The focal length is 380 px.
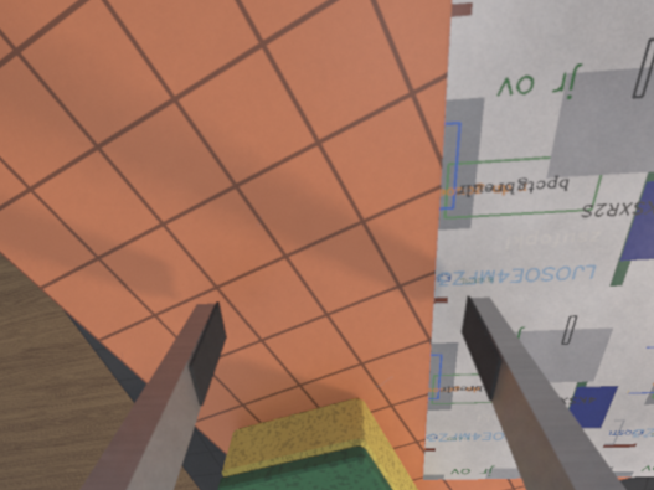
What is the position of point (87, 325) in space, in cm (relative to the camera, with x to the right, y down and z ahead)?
(-9.6, 3.2, 15.6)

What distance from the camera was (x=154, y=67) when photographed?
103mm

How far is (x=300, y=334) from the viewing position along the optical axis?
0.154 metres

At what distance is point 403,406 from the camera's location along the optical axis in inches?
6.88

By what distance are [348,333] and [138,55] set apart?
0.117 m

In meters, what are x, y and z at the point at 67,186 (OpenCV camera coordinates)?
(-0.084, -0.019, 0.124)

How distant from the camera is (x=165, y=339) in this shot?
0.520ft

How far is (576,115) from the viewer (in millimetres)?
105

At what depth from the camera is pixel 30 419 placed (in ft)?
4.987

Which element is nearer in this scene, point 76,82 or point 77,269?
point 76,82

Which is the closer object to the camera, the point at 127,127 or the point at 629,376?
the point at 127,127

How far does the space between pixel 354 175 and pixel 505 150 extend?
46 mm

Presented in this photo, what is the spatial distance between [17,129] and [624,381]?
0.241m

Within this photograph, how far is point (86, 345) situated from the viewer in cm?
129.1

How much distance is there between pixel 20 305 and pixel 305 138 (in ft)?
4.804

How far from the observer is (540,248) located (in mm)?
128
